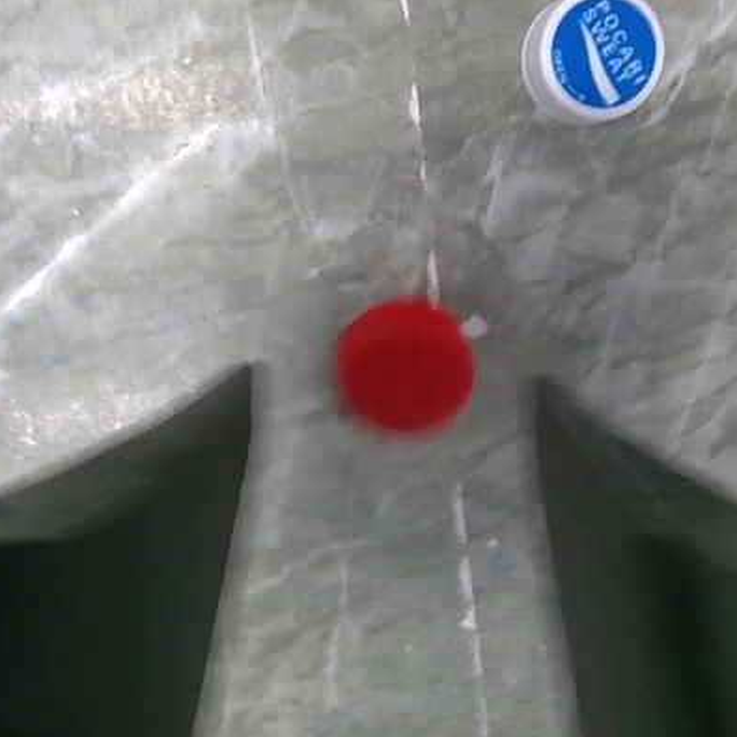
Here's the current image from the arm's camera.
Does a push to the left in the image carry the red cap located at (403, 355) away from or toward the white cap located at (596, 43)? Away from.
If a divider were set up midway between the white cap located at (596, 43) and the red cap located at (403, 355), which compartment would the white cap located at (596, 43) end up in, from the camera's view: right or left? Right.
